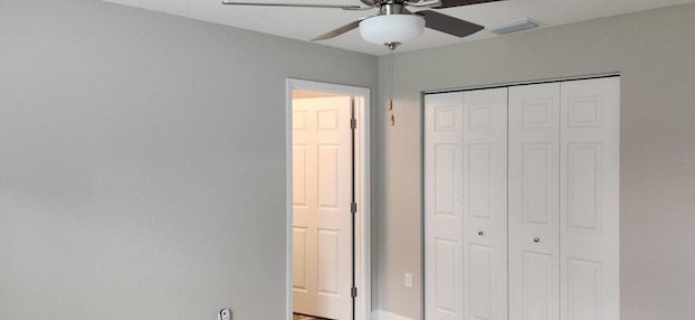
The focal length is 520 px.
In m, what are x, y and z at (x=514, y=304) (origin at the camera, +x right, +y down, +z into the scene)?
(1.18, 1.02, 3.66)

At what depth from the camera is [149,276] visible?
2991 mm

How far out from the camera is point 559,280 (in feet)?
11.2

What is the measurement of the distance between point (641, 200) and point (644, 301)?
0.58 meters

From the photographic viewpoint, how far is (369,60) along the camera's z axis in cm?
428

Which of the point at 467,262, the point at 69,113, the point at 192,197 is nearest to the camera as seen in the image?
the point at 69,113

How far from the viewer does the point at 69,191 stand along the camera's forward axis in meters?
2.67

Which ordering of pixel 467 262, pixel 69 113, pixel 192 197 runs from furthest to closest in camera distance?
1. pixel 467 262
2. pixel 192 197
3. pixel 69 113

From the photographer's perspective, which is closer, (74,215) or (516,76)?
(74,215)

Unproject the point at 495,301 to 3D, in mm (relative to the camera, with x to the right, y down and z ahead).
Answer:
(1072, 1024, 3765)

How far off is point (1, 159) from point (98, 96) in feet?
1.83

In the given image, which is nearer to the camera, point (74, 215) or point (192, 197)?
point (74, 215)

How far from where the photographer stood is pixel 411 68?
163 inches

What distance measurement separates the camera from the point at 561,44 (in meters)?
3.32

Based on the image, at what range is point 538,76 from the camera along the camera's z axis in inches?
135

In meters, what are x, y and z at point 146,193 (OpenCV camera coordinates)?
(-1.15, 0.19, 2.97)

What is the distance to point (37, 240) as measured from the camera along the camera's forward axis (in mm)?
2562

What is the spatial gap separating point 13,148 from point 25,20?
62 centimetres

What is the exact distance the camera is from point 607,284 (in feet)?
10.5

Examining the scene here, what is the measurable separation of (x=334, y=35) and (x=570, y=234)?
6.88 ft

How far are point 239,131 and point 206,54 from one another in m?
0.53

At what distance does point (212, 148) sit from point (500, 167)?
1.98 meters
